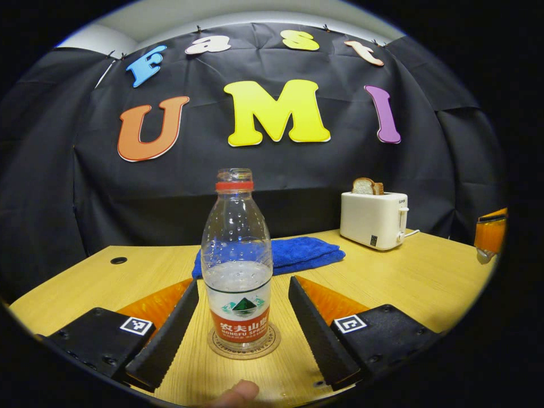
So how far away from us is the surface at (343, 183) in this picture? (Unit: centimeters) 55.0 cm
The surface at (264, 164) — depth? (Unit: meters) 0.507 m
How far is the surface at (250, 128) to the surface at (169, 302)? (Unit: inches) 20.6 in
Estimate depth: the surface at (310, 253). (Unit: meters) 0.347 m
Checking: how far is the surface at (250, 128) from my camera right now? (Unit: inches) 19.5 in
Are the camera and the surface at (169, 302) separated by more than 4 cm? yes
